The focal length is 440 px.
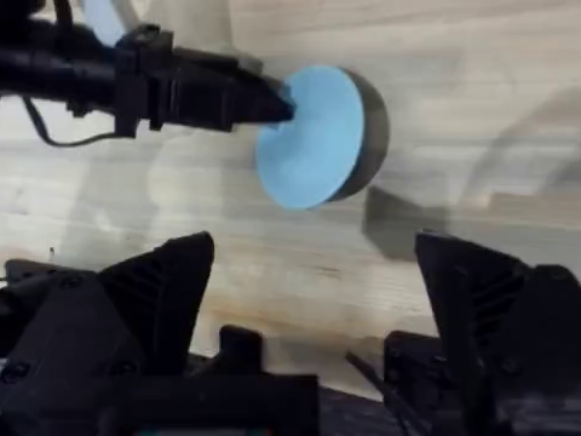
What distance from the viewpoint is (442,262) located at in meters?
0.162

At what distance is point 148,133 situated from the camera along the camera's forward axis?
0.452 metres

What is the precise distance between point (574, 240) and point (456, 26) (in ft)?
0.559

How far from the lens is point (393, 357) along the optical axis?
14.20 inches

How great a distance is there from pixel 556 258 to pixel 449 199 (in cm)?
8.3

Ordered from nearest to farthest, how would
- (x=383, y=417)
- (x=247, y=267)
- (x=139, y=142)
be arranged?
(x=383, y=417) → (x=247, y=267) → (x=139, y=142)

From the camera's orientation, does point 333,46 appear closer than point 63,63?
No

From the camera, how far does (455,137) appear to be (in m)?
0.319

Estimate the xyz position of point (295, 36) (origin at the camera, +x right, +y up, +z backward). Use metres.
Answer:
(0.005, 0.149, -0.362)

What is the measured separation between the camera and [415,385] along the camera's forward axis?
356 mm

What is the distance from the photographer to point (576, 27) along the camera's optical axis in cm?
27.4

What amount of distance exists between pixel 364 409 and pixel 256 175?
0.751 ft

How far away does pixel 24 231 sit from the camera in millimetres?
572

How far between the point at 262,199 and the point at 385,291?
5.36 inches

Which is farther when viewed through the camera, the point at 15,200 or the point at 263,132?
the point at 15,200

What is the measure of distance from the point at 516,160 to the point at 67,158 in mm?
461

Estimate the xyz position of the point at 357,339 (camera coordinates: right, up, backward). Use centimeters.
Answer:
(5.9, -10.6, -38.6)

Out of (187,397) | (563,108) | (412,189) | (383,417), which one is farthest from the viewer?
(383,417)

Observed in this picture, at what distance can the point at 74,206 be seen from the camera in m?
0.522

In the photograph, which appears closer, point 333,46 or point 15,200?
point 333,46

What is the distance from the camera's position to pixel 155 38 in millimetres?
317

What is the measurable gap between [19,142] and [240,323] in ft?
1.156

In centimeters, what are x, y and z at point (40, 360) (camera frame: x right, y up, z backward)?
(-6.6, -3.8, -12.1)
